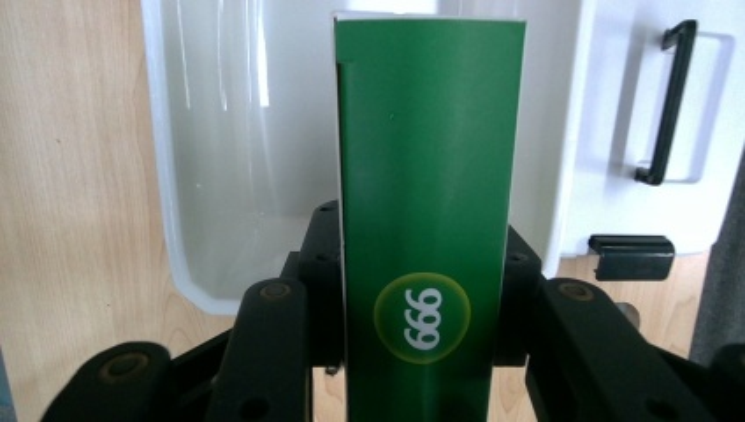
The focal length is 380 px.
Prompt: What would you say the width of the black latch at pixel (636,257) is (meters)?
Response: 0.033 meters.

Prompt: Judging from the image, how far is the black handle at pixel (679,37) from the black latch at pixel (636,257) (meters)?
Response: 0.154 meters.

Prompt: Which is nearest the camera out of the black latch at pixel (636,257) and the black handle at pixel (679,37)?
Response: The black handle.

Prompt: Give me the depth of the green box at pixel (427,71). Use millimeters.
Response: 60 millimeters.

